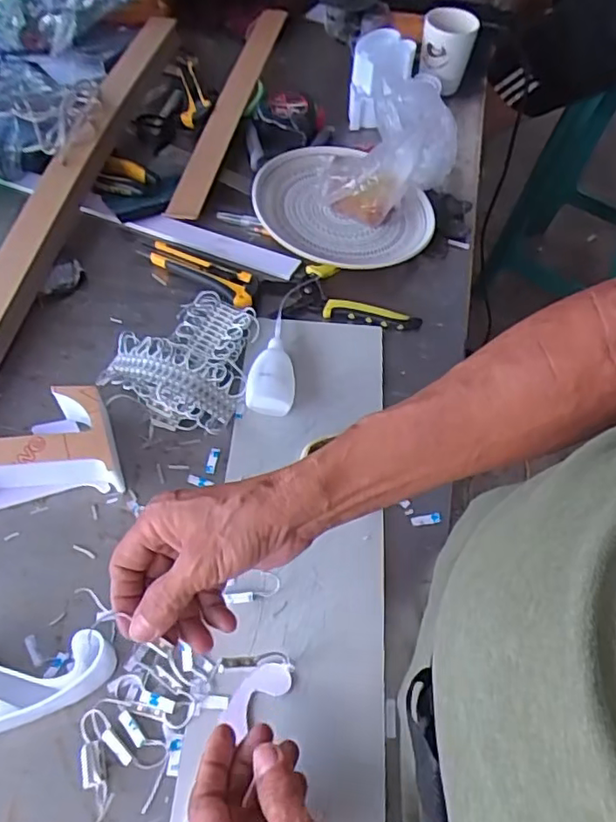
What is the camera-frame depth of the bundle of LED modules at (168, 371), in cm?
58.5
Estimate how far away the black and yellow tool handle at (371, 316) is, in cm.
63.7
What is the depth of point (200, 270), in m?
0.65
